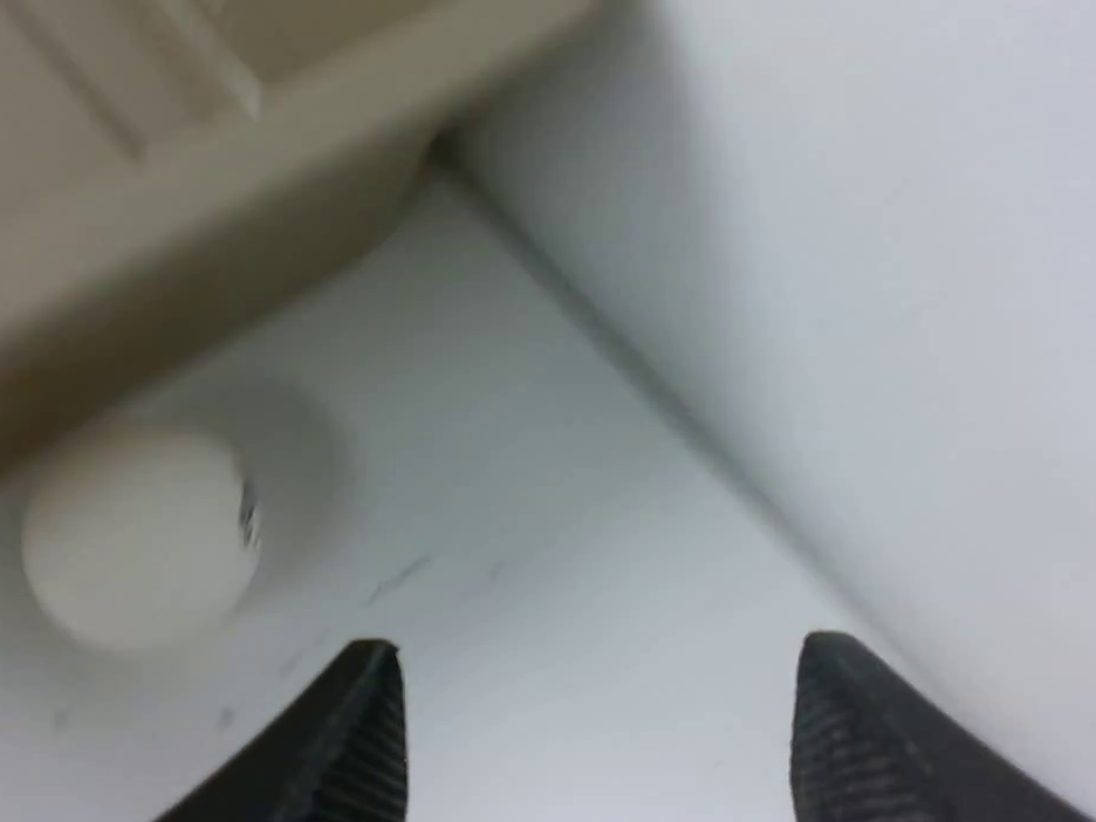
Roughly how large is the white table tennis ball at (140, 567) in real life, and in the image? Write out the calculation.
Physical size: about 4.4 cm
Opposite edges: (140, 425), (140, 650)
Size in the image = 650 - 425 = 225 px
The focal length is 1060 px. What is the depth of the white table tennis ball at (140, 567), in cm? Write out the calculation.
Distance from the camera = focal length * physical size / size in the image = 1060 * 4.4 / 225 = 20.7 cm
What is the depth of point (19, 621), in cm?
21.6
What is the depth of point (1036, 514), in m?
0.201
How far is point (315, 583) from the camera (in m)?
0.234
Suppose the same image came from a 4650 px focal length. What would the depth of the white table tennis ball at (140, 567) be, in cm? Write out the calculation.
Distance from the camera = focal length * physical size / size in the image = 4650 * 4.4 / 225 = 90.9 cm
